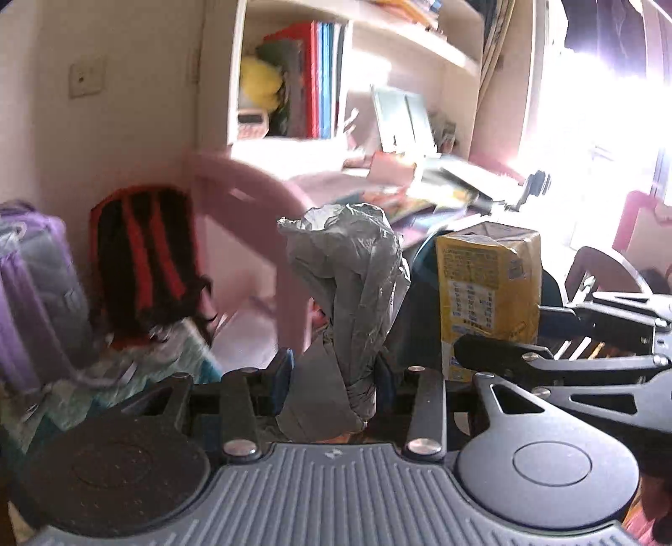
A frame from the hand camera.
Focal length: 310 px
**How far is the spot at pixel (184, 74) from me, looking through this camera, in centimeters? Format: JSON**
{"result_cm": 57.0}

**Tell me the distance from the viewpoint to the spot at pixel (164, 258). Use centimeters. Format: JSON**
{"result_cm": 65.7}

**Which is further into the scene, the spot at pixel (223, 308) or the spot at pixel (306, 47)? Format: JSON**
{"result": "spot at pixel (223, 308)"}

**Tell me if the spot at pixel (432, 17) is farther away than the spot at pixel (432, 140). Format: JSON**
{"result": false}

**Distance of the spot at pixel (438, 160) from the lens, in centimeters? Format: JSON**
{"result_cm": 92.9}

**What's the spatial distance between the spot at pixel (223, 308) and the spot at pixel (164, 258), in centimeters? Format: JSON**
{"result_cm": 32.1}

